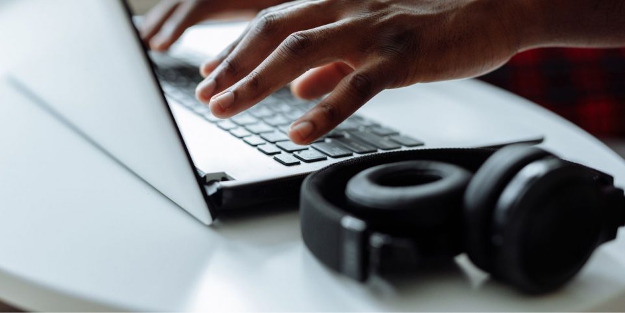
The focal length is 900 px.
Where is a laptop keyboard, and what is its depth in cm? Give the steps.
Pixel: (278, 122)
Endpoints: (161, 85), (422, 144)
Size in the image = √((422 − 161)² + (144 − 85)²) = 268 px
Physical size ≈ 21.0 cm
Distance from the camera = focal length × physical size ÷ size in the image = 900 × 21.0 ÷ 268 = 70.5 cm
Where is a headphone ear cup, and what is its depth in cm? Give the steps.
Pixel: (546, 224)
Endpoints: (516, 287), (573, 164)
Size in the image = √((573 − 516)² + (287 − 164)²) = 136 px
Physical size ≈ 6.8 cm
Distance from the camera = focal length × physical size ÷ size in the image = 900 × 6.8 ÷ 136 = 45.0 cm
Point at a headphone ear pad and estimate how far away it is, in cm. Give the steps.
Pixel: (490, 196)
Endpoints: (469, 257), (514, 145)
Size in the image = √((514 − 469)² + (257 − 145)²) = 121 px
Physical size ≈ 6.2 cm
Distance from the camera = focal length × physical size ÷ size in the image = 900 × 6.2 ÷ 121 = 46.1 cm
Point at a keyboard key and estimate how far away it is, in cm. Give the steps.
Pixel: (375, 140)
Endpoints: (349, 132), (401, 147)
Size in the image = √((401 − 349)² + (147 − 132)²) = 54 px
Physical size ≈ 4.0 cm
Distance from the camera = focal length × physical size ÷ size in the image = 900 × 4.0 ÷ 54 = 66.7 cm
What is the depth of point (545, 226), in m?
0.454
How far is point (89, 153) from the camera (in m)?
0.681
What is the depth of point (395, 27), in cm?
69.7
